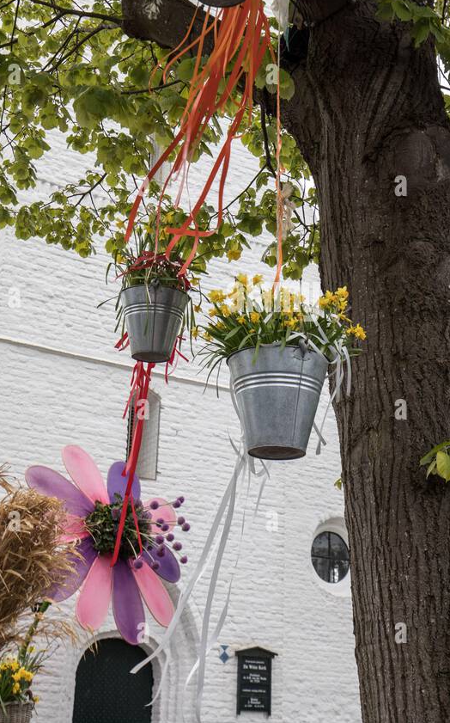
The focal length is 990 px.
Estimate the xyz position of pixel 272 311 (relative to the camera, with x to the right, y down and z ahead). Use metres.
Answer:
(0.15, -0.16, 3.15)

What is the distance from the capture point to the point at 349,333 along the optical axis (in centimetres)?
323

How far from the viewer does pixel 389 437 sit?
134 inches

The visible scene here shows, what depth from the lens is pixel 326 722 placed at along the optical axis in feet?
42.9

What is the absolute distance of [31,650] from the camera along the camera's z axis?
245 inches

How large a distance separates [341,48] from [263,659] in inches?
397

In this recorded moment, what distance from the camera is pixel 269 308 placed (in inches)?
126

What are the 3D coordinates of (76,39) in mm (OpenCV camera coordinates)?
(-1050, -2268, 6989)

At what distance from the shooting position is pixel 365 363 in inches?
140

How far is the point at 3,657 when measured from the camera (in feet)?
19.5

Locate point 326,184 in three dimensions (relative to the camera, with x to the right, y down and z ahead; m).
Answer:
(0.41, -0.71, 3.96)

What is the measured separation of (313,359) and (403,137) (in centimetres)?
118

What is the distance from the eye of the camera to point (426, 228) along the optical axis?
3.67 m

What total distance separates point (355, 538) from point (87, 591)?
26.9 feet

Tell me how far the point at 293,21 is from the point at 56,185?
917 centimetres

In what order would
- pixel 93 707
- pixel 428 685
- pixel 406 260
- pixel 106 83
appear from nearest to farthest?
pixel 428 685 → pixel 406 260 → pixel 106 83 → pixel 93 707

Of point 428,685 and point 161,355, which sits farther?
point 161,355

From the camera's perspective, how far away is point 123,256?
458cm

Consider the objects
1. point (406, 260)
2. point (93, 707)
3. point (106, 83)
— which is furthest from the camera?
point (93, 707)

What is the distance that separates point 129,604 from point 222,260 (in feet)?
15.6

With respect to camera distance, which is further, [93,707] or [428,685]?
[93,707]

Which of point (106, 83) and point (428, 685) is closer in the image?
point (428, 685)

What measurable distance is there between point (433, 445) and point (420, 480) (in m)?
0.13
